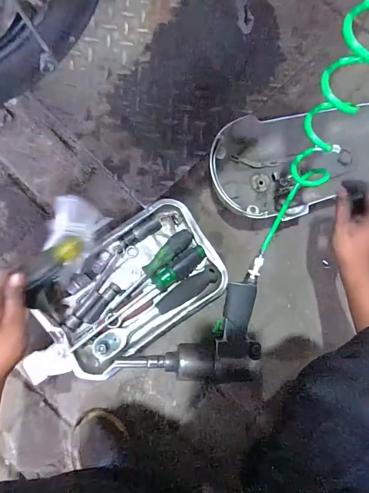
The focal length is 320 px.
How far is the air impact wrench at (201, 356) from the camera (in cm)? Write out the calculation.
Edges: (115, 361), (260, 360)
Physical size across the line of sight ≈ 25.6 cm
Size in the image = √((260 - 115)² + (361 - 360)²) = 145 px
Distance = focal length · physical size / size in the image = 320 · 25.6 / 145 = 56.5 cm
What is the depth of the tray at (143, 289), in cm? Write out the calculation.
Edges: (56, 356), (208, 240)
Physical size across the line of sight ≈ 34.1 cm
Size in the image = √((208 - 56)² + (356 - 240)²) = 191 px
Distance = focal length · physical size / size in the image = 320 · 34.1 / 191 = 57.1 cm
